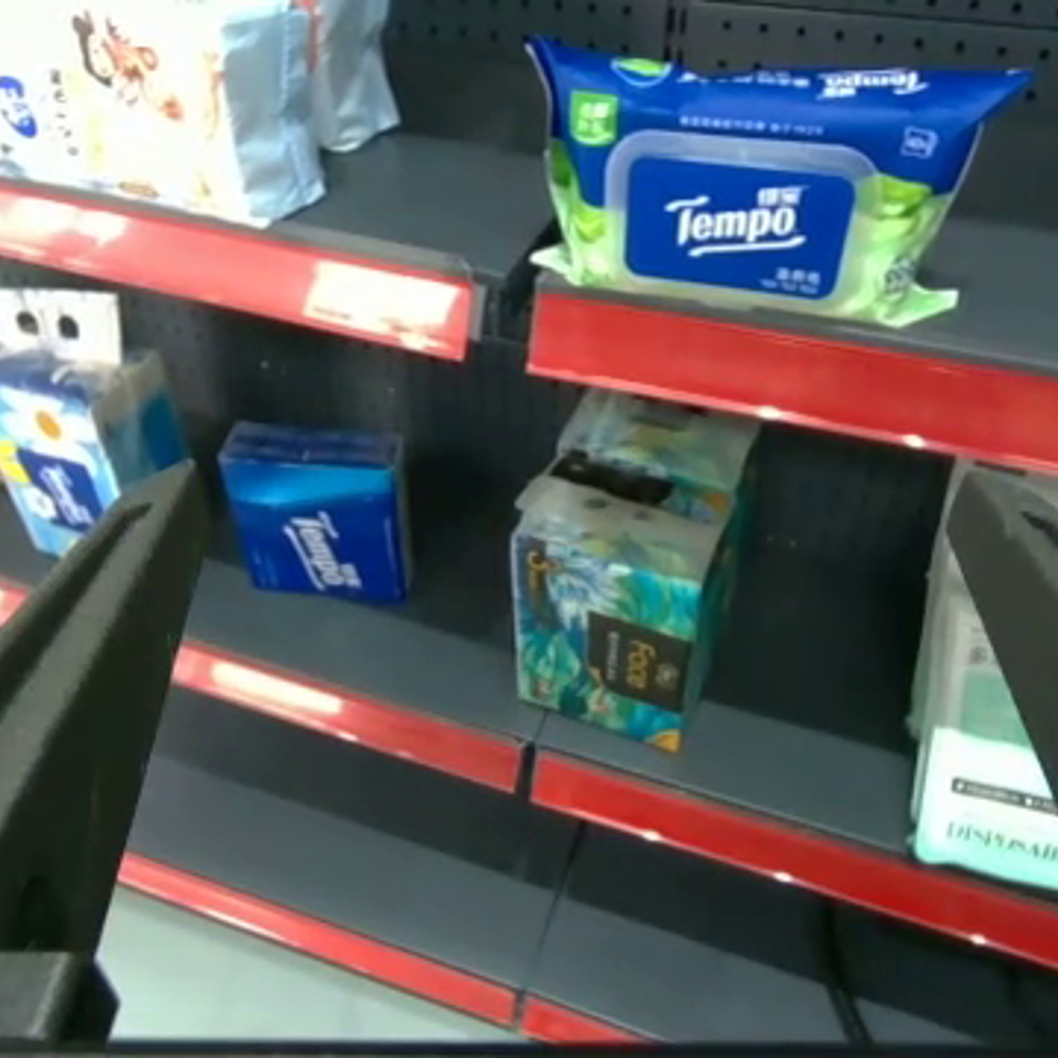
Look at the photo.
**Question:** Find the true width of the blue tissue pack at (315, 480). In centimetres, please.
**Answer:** Somewhere near 15.0 cm.

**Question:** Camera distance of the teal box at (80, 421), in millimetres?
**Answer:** Roughly 776 mm from the viewpoint.

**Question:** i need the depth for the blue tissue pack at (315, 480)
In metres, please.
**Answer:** 0.773 m.

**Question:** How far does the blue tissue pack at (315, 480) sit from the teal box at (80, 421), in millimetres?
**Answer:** I'd say 198 mm.

